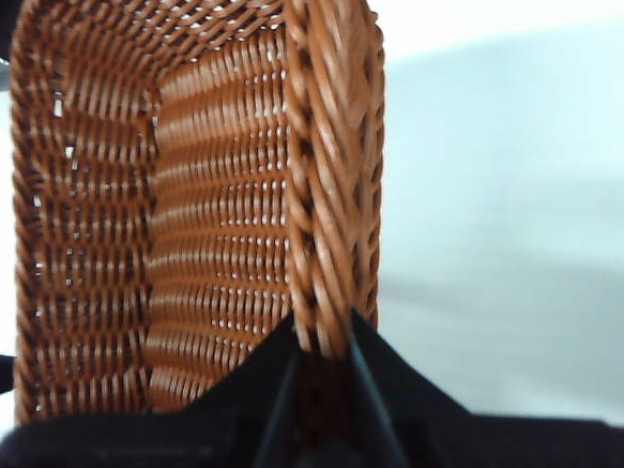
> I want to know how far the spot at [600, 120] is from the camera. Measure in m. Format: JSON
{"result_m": 0.269}
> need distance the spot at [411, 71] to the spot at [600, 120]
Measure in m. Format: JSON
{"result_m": 0.134}
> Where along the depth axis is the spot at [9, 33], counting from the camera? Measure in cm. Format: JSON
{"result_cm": 51.6}
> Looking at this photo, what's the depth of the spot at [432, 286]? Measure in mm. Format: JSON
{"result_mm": 292}
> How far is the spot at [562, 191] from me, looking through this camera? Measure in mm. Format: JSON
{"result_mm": 268}
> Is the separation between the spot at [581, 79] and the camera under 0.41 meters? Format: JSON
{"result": true}
